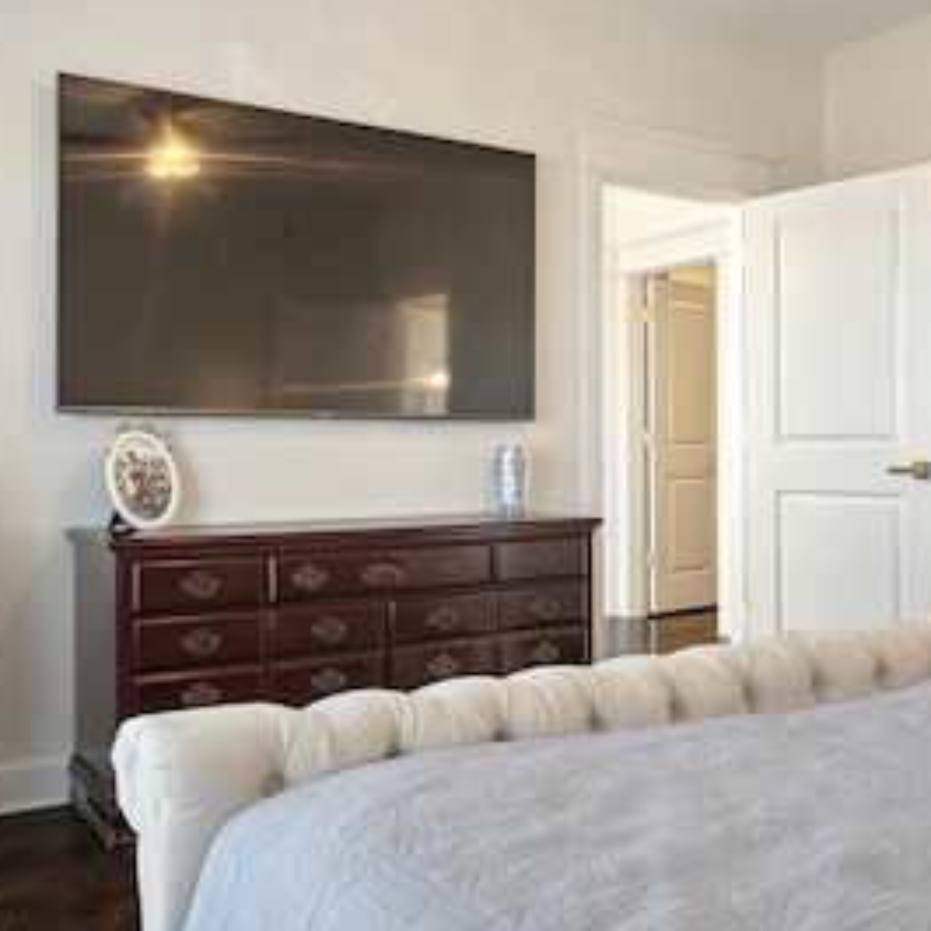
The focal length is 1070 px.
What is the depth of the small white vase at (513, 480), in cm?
370.7
